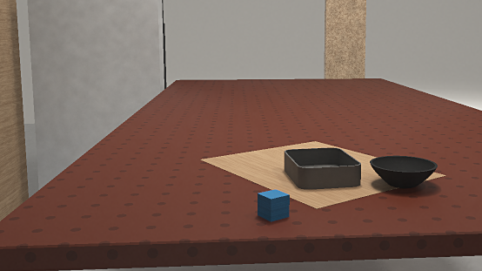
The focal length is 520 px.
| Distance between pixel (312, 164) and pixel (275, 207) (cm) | 26 |
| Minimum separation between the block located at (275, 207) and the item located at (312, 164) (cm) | 10 |
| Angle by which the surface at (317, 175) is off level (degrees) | 90 |
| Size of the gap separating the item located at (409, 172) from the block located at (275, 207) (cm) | 17 |
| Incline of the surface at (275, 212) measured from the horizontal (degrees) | 90 |
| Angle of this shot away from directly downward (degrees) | 79 |
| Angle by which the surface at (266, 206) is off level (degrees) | 90 |
